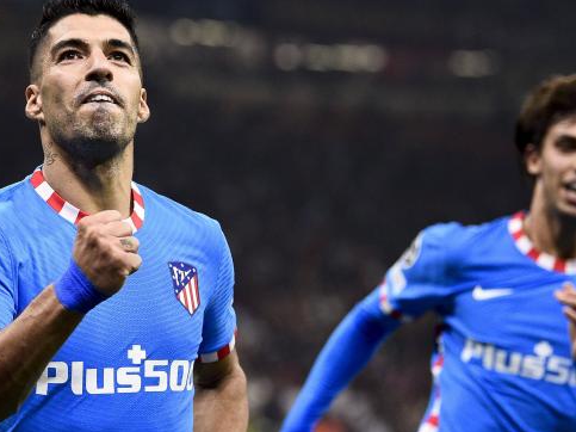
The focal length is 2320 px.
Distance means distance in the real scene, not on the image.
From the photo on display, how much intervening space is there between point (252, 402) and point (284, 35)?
17.4 metres

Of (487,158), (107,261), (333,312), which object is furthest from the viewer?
(487,158)

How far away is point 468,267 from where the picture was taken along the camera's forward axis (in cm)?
839

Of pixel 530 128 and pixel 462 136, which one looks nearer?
pixel 530 128

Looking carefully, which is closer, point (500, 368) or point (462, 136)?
point (500, 368)

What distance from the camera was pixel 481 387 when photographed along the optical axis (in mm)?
8080

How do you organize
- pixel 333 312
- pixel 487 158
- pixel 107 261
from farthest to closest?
pixel 487 158 > pixel 333 312 > pixel 107 261

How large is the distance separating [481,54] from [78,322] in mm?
48497

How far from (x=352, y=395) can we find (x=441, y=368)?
28.6 metres

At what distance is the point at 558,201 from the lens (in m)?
8.21

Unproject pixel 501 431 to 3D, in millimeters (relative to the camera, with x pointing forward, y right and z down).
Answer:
(7919, 728, 734)

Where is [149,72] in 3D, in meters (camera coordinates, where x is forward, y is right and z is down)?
(47.56, -2.83, -2.94)

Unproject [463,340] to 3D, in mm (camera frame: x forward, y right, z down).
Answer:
(8354, 631, 448)

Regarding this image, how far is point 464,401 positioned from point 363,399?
29.2 metres

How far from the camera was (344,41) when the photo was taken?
5175 cm

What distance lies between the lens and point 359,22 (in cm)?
5157

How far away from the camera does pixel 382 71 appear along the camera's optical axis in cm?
5331

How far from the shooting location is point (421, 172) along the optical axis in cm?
4989

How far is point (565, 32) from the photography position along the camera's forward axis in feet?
169

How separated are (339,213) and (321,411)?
38181 millimetres

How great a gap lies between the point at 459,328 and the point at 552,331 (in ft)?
1.51

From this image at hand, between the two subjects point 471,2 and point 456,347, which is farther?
point 471,2

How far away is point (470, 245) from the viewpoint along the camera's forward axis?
846 cm
